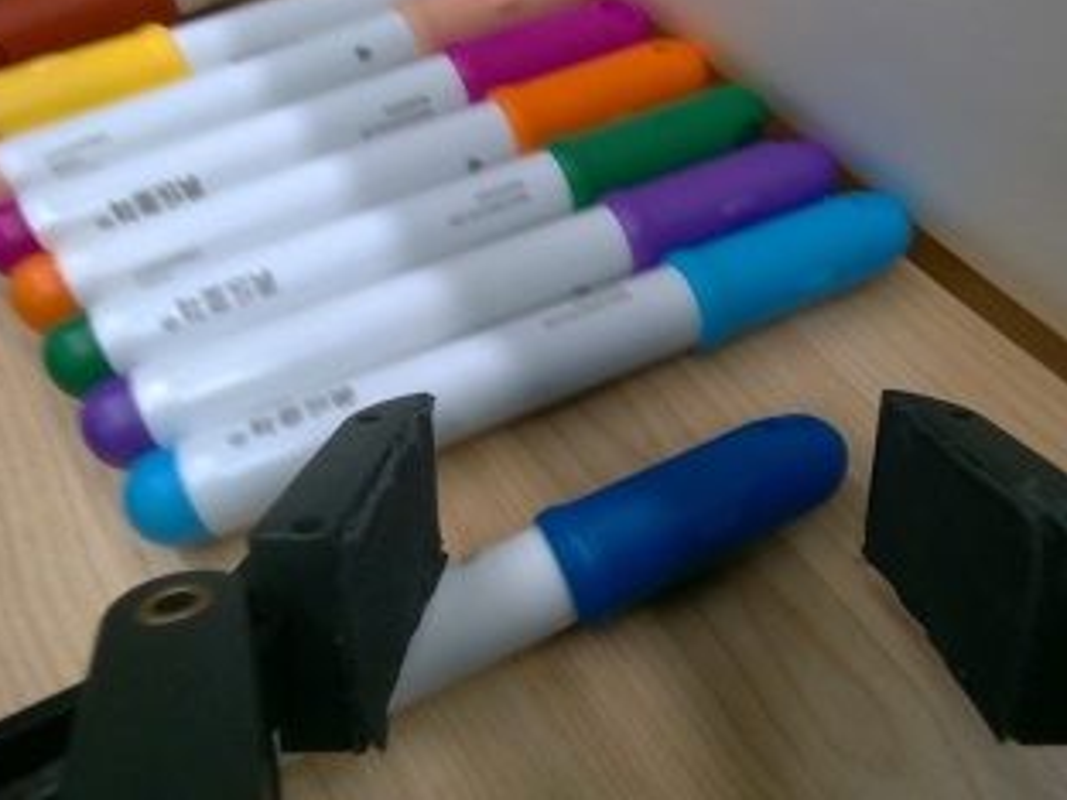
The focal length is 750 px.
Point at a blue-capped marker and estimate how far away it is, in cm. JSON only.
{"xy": [613, 545], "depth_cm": 10.1}
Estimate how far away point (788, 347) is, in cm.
13.5
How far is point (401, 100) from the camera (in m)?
0.14
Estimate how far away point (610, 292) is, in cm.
12.2
